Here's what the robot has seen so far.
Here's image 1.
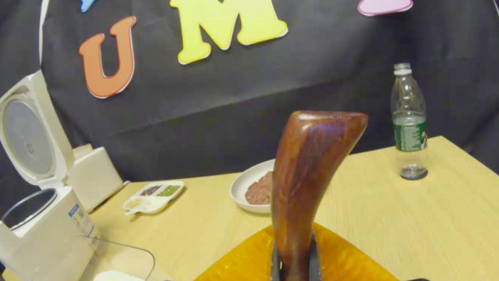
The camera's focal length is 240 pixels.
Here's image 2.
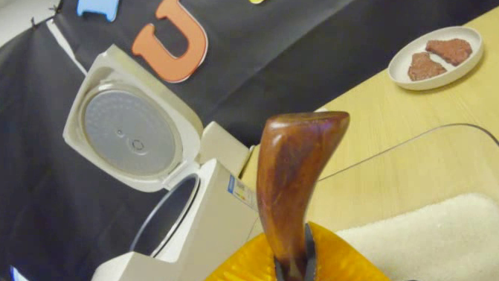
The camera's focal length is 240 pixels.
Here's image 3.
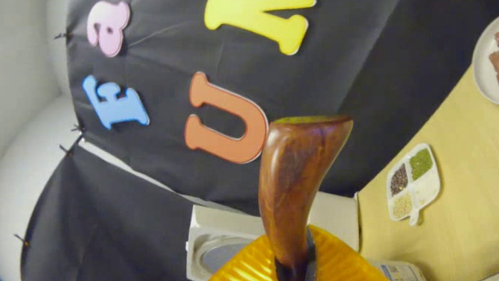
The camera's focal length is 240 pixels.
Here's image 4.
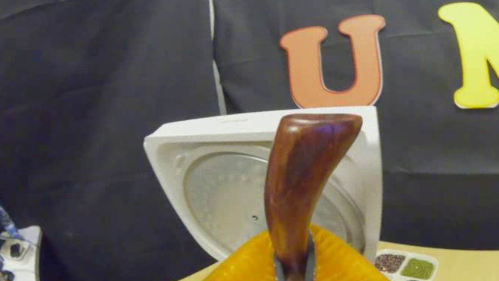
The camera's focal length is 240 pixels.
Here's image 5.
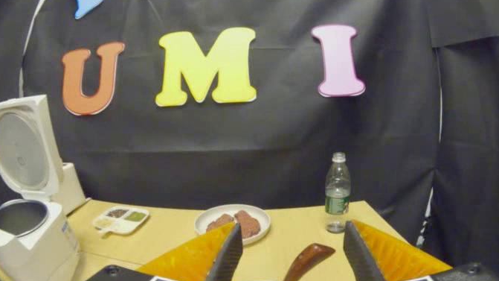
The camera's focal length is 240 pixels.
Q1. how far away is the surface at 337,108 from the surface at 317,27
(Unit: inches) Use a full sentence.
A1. The vector from the surface at 317,27 to the surface at 337,108 has a length of 13.3 in.

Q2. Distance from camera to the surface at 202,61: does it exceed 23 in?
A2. Yes.

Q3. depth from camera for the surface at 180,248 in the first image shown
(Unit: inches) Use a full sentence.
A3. As far as I can tell, the surface at 180,248 in the first image shown is 14.3 in from the camera.

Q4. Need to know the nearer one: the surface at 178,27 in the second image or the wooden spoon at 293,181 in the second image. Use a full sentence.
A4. Between the wooden spoon at 293,181 in the second image and the surface at 178,27 in the second image, the nearer to the camera turns out to be the wooden spoon at 293,181 in the second image.

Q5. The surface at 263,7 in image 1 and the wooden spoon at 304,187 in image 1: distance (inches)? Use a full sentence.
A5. A straight line from the surface at 263,7 in image 1 to the wooden spoon at 304,187 in image 1 would be 26.8 in long.

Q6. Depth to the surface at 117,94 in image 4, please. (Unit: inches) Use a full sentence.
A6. The scene depth at the surface at 117,94 in image 4 is 28.7 in.

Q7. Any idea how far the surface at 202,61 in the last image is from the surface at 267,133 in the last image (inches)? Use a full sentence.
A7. The actual distance between the surface at 202,61 in the last image and the surface at 267,133 in the last image is close to 14.1 in.

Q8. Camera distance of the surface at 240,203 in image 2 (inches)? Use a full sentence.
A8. Relative to the camera, the surface at 240,203 in image 2 sits at a depth of 11.6 in.

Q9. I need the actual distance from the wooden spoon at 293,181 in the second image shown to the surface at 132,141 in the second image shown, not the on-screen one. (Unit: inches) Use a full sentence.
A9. From the wooden spoon at 293,181 in the second image shown to the surface at 132,141 in the second image shown it is 14.9 in.

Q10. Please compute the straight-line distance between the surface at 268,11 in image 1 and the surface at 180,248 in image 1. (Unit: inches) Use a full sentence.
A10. Measured point to point, the surface at 268,11 in image 1 and the surface at 180,248 in image 1 are 27.0 in apart.

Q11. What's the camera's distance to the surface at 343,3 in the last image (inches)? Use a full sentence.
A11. The camera sees the surface at 343,3 in the last image at a depth of 28.1 in.

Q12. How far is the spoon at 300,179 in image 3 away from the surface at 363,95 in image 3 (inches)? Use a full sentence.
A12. Between the spoon at 300,179 in image 3 and the surface at 363,95 in image 3, the distance is 21.4 in.

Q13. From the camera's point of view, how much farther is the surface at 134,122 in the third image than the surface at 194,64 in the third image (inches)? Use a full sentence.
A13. How much farther the surface at 134,122 in the third image is than the surface at 194,64 in the third image from the camera: 6.1 in.

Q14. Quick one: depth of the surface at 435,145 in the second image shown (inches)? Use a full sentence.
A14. The distance between the camera and the surface at 435,145 in the second image shown comes out to 9.3 in.

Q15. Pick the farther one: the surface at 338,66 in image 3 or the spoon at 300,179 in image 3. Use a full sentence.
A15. Out of the surface at 338,66 in image 3 and the spoon at 300,179 in image 3, the one further from the camera is the surface at 338,66 in image 3.

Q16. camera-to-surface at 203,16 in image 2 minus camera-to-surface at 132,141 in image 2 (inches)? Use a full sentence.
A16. Measured from the camera, the surface at 203,16 in image 2 sits behind the surface at 132,141 in image 2 by 9.8 in.

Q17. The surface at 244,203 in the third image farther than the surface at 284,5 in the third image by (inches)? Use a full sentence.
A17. Seen from the camera, the surface at 244,203 in the third image lies further off than the surface at 284,5 in the third image by about 14.4 in.

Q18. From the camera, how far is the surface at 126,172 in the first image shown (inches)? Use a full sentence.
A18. The range from the camera to the surface at 126,172 in the first image shown is 33.0 in.

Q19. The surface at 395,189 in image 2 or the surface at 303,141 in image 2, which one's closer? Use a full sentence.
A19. Of the surface at 395,189 in image 2 and the surface at 303,141 in image 2, the one nearer the lens is the surface at 303,141 in image 2.

